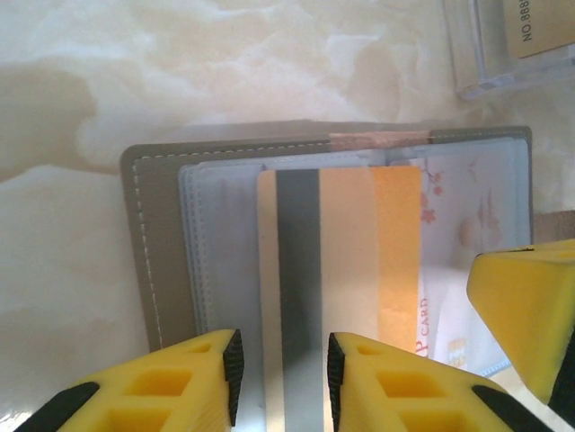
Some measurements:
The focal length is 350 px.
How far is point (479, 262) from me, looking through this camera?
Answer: Roughly 0.110 m
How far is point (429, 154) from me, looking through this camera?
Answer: Roughly 0.123 m
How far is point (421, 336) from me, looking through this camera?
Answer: Roughly 0.124 m
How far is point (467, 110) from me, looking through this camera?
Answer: Roughly 0.139 m
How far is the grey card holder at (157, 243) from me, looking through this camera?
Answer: Roughly 0.095 m
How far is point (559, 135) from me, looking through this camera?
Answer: Roughly 0.164 m
